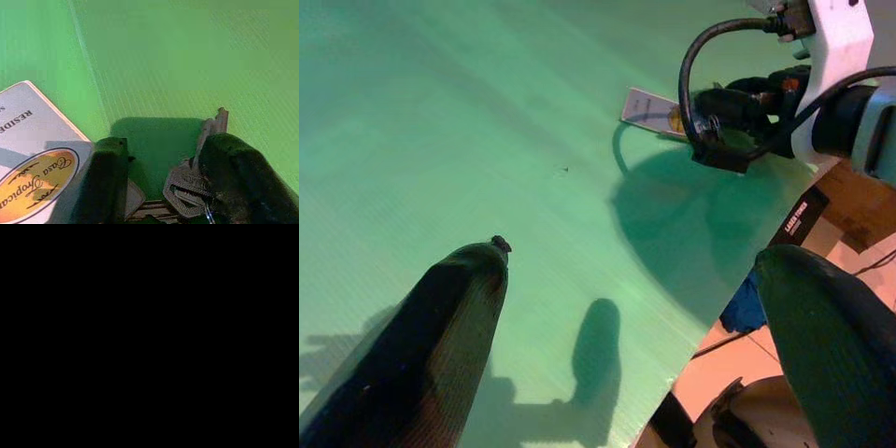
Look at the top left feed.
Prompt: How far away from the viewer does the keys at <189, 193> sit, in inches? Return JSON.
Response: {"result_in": 3.9}

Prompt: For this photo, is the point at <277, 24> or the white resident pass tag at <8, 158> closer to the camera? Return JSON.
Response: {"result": "white resident pass tag at <8, 158>"}

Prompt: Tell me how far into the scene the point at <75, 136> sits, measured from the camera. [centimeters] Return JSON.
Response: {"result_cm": 11.0}

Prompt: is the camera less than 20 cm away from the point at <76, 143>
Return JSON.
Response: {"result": true}

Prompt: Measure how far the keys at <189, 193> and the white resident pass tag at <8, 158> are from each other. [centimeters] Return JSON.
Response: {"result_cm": 7.4}

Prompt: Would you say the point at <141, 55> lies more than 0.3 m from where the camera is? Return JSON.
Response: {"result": false}

